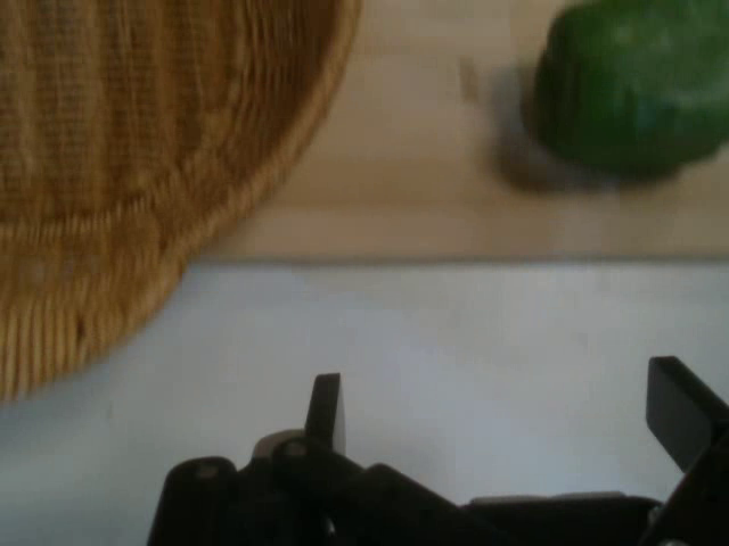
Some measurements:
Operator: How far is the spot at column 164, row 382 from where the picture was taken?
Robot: 285 millimetres.
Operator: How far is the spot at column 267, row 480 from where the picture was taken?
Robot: 122 millimetres.
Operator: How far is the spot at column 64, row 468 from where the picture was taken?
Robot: 274 millimetres.
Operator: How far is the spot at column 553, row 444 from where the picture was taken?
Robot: 297 millimetres.
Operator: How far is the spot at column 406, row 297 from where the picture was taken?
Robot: 302 millimetres.
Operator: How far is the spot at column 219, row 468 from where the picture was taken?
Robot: 119 millimetres.
